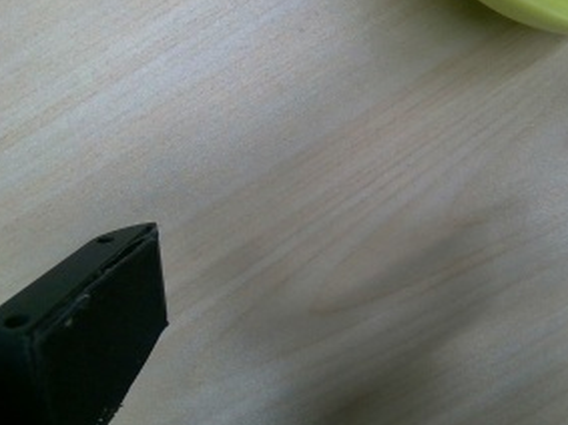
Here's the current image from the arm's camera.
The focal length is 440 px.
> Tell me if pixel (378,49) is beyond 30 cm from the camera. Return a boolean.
False
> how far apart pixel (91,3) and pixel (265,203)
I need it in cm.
Roughly 7.1 cm.
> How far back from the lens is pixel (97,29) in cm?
Roughly 12.2 cm.
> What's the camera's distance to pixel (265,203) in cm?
Roughly 11.9 cm.
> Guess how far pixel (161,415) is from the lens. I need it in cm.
Roughly 12.4 cm.
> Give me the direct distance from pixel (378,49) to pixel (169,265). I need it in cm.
Roughly 8.1 cm.
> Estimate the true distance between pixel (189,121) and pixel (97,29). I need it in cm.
Roughly 3.5 cm.
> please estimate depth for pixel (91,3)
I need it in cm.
Roughly 12.2 cm.
